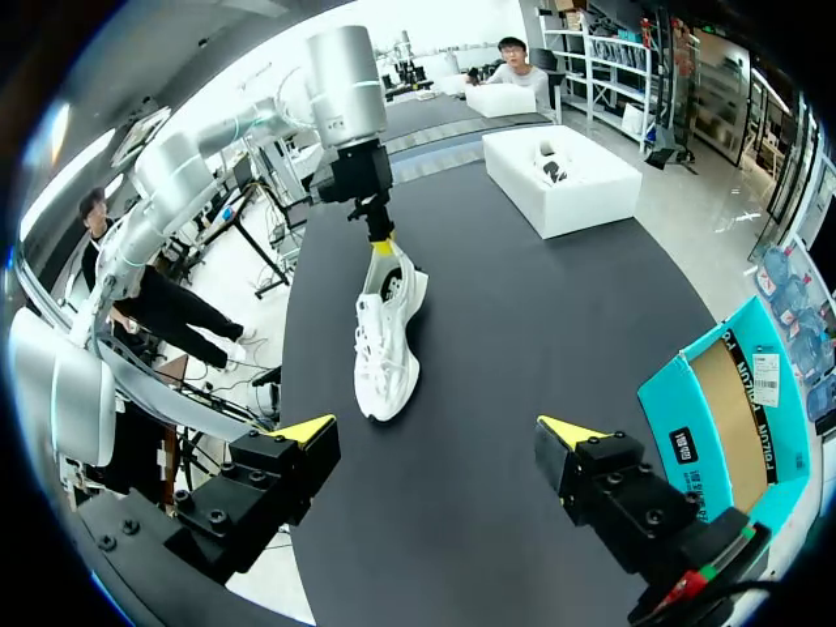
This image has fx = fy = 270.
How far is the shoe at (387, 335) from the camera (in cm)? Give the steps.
Real span ≈ 28.6 cm
Opposite edges: (379, 421), (396, 244)
Span in pixels = √((396 − 379)² + (421 − 244)²) = 178 px
Depth = focal length × real span / span in pixels = 270 × 28.6 / 178 = 43.4 cm
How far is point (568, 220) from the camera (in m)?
0.55
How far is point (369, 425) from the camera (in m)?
0.46
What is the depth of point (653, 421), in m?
0.32
